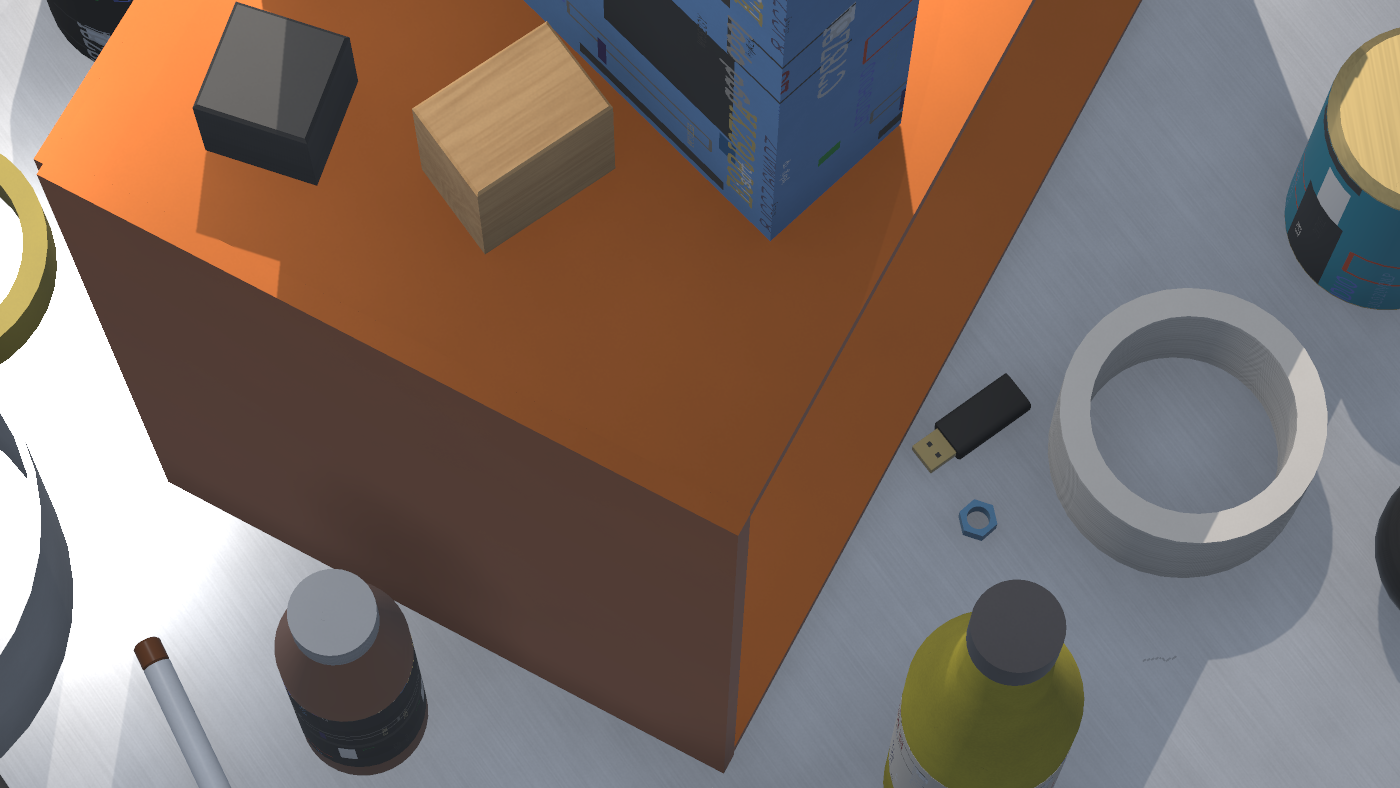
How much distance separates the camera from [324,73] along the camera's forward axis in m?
1.130

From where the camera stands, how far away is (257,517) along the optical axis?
143.7 centimetres

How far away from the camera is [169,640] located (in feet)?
4.731

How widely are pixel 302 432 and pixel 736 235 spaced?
0.656 ft

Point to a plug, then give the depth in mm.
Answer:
(972,423), 1460 mm

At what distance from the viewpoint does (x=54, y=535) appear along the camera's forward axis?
4.587 ft

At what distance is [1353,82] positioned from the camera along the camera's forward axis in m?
1.396

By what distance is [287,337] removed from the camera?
1.181 metres

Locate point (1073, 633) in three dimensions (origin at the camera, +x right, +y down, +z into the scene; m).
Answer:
(0.139, 0.089, 1.445)

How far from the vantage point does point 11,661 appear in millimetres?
1361

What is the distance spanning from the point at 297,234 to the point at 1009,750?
0.299 meters

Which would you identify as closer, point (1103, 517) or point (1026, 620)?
point (1026, 620)

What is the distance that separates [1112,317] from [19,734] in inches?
16.95

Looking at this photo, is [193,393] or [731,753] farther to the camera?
[731,753]

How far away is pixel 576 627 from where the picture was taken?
4.380 feet

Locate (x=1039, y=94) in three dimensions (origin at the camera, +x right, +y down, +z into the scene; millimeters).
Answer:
(131, -116, 1504)

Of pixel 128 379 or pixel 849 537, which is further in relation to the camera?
pixel 849 537

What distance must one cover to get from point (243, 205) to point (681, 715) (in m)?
0.307
